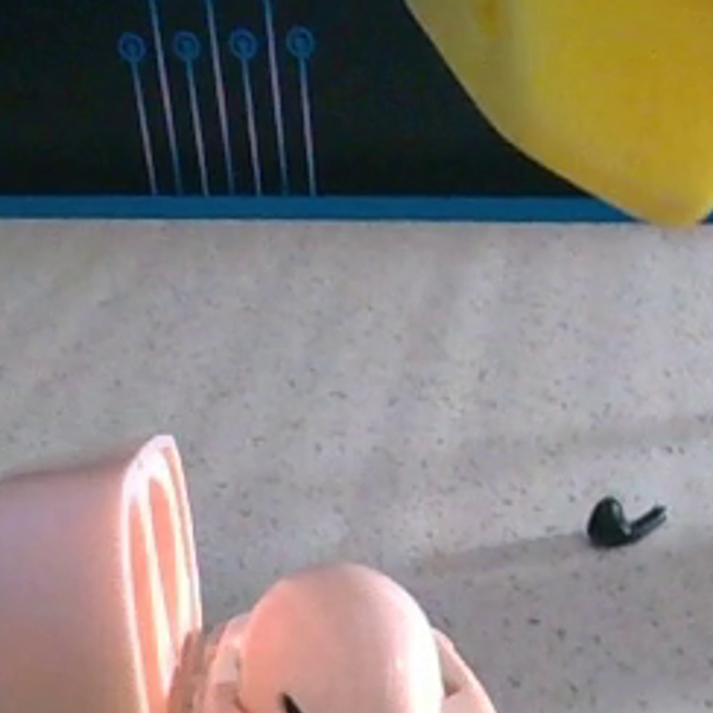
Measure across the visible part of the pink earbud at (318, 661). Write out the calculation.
Actual size ≈ 1.2 cm
Endpoints: (241, 661), (439, 661)
Size in pixels = 439 − 241 = 198 px
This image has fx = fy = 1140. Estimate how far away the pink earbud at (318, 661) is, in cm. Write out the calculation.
Distance from the camera = focal length × actual size ÷ size in pixels = 1140 × 1.2 ÷ 198 = 6.9 cm
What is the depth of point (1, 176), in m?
0.787
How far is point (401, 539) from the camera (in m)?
0.416
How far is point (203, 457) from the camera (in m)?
0.473
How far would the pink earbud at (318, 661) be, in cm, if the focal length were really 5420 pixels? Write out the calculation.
Distance from the camera = focal length × actual size ÷ size in pixels = 5420 × 1.2 ÷ 198 = 32.8 cm
